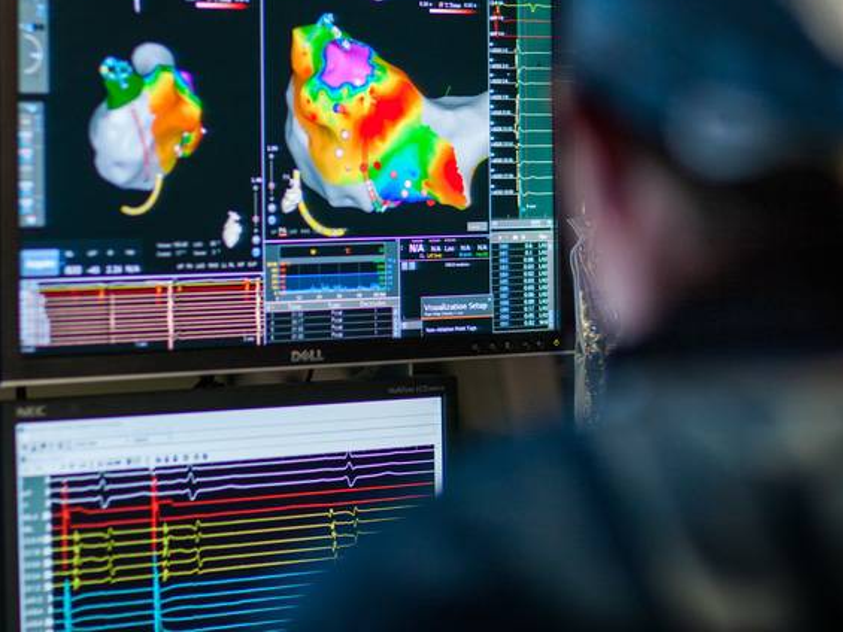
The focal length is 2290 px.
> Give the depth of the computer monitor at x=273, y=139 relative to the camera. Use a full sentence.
The camera depth at the computer monitor at x=273, y=139 is 216 cm.
